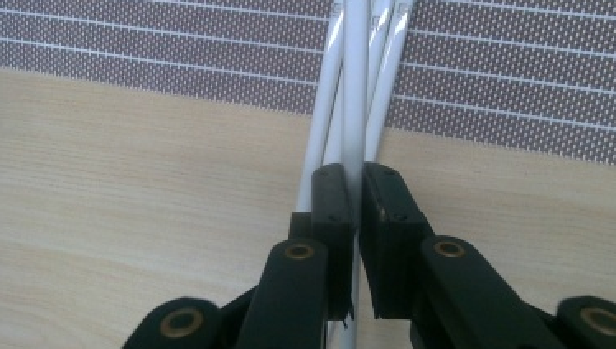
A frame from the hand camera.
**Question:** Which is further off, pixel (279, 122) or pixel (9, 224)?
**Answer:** pixel (9, 224)

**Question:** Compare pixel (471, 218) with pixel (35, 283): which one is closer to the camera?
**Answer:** pixel (471, 218)

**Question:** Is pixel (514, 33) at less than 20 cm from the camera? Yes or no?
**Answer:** yes

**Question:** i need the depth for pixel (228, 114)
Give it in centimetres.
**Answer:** 15.4

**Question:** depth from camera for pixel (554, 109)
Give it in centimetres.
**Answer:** 13.0

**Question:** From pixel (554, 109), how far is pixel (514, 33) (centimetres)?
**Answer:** 3.2

